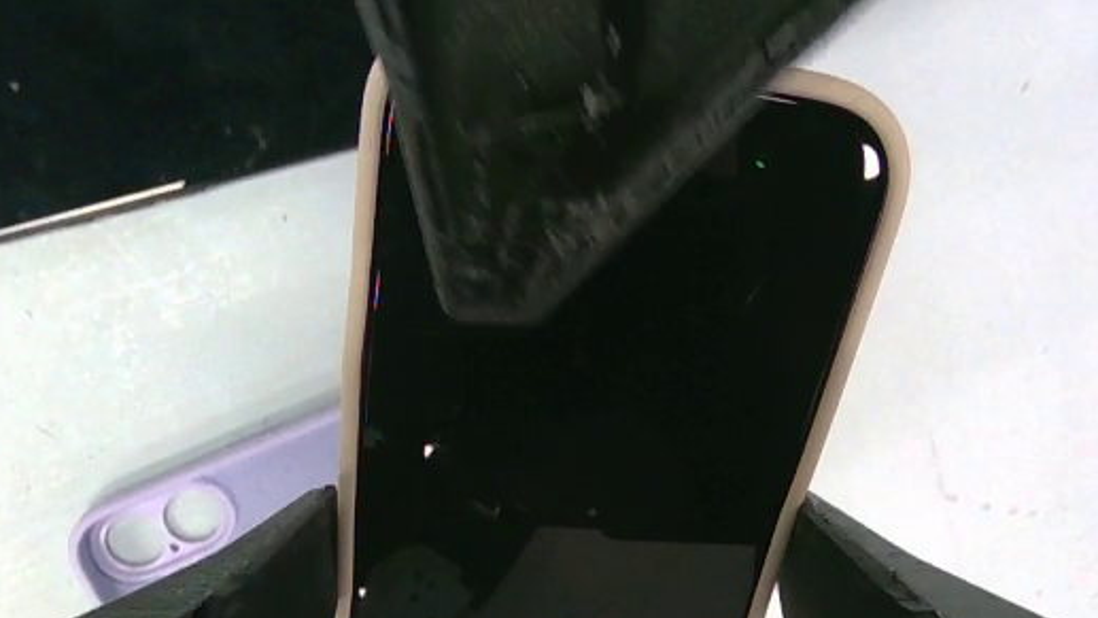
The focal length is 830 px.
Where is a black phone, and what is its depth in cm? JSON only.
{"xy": [574, 485], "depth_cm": 13.4}
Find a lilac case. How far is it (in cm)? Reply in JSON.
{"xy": [156, 527], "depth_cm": 24.8}
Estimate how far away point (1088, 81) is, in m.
0.321
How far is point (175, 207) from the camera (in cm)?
23.6
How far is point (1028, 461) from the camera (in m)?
0.348
